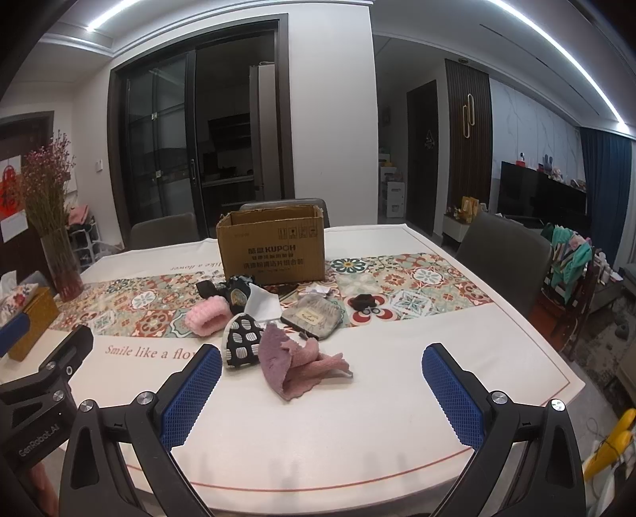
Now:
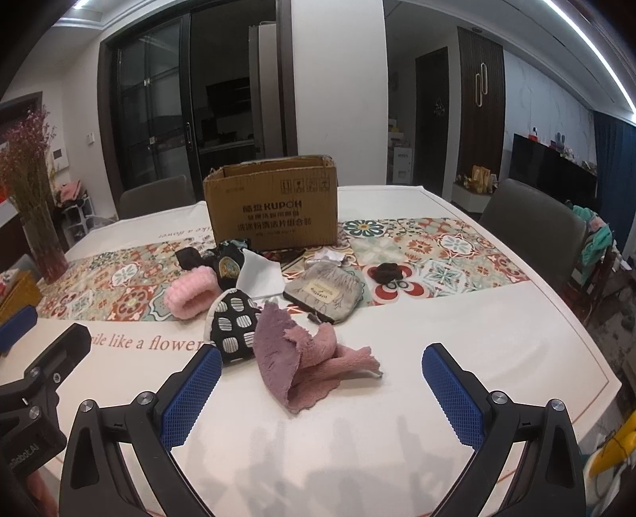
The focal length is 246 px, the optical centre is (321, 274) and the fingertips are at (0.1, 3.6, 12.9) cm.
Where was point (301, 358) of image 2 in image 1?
[292, 359]
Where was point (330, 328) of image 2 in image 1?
[315, 341]
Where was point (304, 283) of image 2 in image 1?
[297, 310]
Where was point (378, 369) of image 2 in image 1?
[348, 369]
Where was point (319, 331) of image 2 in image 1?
[306, 344]
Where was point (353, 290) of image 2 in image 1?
[334, 315]
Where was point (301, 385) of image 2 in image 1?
[292, 381]
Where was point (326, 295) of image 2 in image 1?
[313, 319]
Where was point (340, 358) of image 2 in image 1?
[320, 361]
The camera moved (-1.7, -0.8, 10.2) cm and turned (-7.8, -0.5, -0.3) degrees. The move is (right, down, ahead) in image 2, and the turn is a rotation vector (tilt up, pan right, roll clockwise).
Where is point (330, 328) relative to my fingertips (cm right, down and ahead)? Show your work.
Match in image 1: (315, 341)
Lens distortion: too large to triangulate
Depth by eye ≈ 25.9 cm
Right of the camera ≈ 0.9 cm
Down from the camera ≈ 5.9 cm
Offset = (right, down, depth) − fingertips = (0.9, 5.9, 25.9) − (0.1, 3.6, 12.9) = (0.8, 2.3, 13.0) cm
Between the fingers? no
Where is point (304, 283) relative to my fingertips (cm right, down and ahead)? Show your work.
Match in image 1: (297, 310)
Lens distortion: small
Corrected for the turn = (297, 310) rotated by (7.8, 0.5, 0.3) degrees = (299, 276)
Shift in y = 276 − 283 = -7 px, too small to triangulate
Depth by eye ≈ 35.1 cm
Right of the camera = (x − centre x) × depth ÷ focal length = (304 − 321) × 35.1 ÷ 246 = -2.4 cm
Down from the camera = (y − centre y) × depth ÷ focal length = (283 − 274) × 35.1 ÷ 246 = 1.3 cm
Offset = (right, down, depth) − fingertips = (-2.4, 1.3, 35.1) − (0.1, 3.6, 12.9) = (-2.5, -2.3, 22.2) cm
Between the fingers? no
